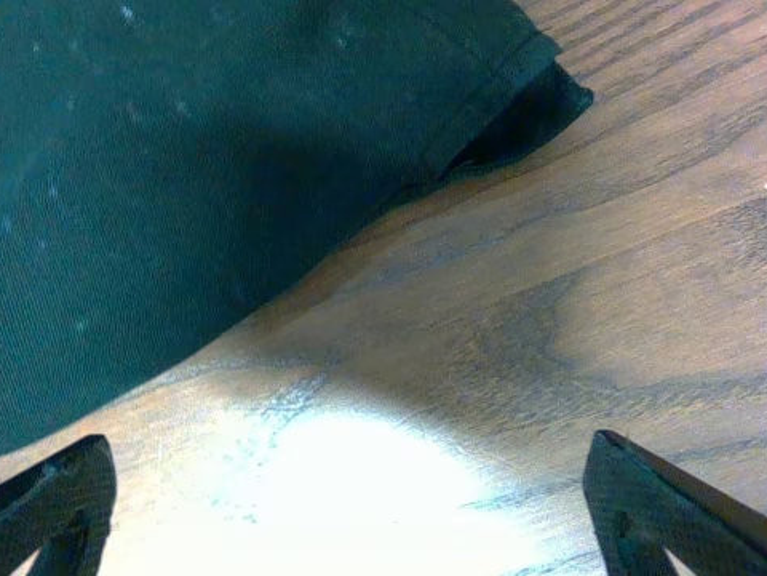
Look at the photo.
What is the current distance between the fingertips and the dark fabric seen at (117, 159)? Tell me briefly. Measured from the fingertips, the dark fabric seen at (117, 159) is 11.7 cm away.
